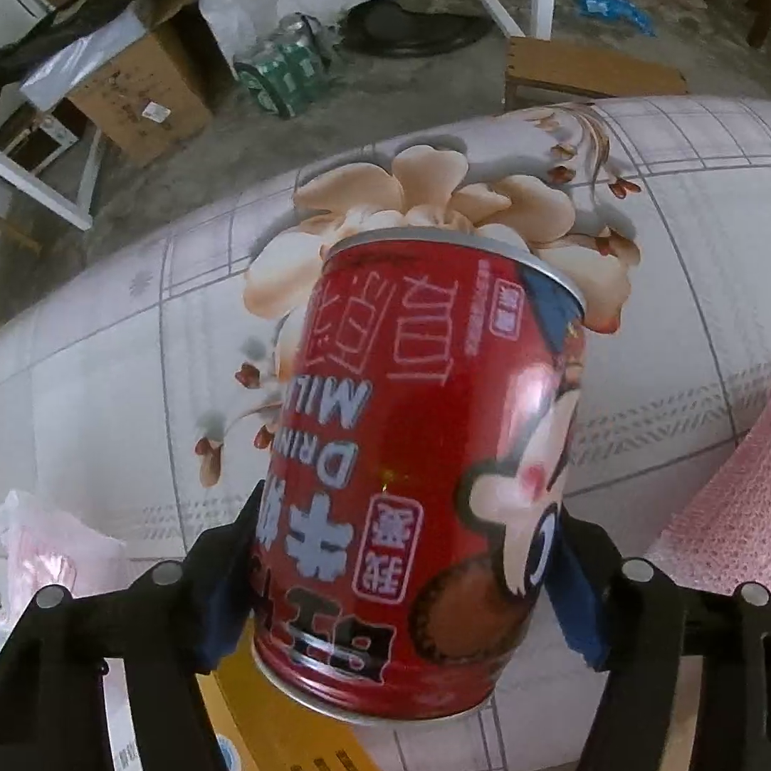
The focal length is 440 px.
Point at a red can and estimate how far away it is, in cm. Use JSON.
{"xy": [424, 469], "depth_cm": 7.1}
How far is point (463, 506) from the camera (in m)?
0.071
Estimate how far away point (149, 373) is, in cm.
15.1
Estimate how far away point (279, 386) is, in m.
0.141
